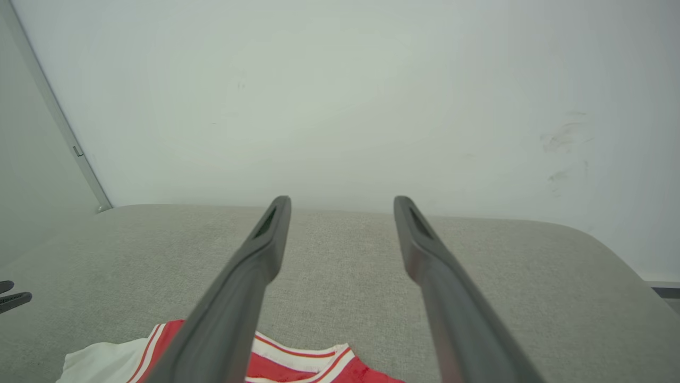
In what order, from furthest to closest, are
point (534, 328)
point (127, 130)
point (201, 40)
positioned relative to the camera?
point (127, 130)
point (201, 40)
point (534, 328)

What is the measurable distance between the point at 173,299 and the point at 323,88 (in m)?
0.508

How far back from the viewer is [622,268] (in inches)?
14.33

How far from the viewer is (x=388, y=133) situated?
2.057 feet

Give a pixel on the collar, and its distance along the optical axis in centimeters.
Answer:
[297, 359], 26.9 centimeters

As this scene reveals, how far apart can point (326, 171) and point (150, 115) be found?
54.3 cm

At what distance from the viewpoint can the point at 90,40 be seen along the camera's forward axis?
0.676 metres

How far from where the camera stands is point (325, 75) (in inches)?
23.57

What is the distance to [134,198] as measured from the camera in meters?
0.914

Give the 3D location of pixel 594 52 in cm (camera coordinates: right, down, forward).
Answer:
(50.0, -26.5, 47.5)

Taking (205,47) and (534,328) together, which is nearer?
(534,328)

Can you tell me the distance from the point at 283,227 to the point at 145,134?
0.905 meters

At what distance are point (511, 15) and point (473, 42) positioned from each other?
0.079 m

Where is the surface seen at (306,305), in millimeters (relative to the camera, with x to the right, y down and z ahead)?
(-40, 148, 328)

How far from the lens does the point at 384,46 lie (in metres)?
0.549

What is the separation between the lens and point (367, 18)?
1.750 feet

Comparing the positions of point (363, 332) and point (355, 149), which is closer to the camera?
point (363, 332)

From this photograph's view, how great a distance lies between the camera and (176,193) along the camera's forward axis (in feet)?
2.808
